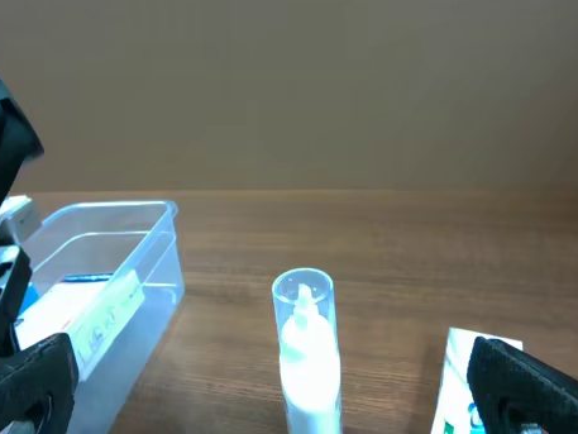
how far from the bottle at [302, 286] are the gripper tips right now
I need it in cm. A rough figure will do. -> 9 centimeters
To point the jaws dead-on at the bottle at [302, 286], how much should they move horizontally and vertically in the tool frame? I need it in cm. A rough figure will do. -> right 1 centimeter, down 4 centimeters
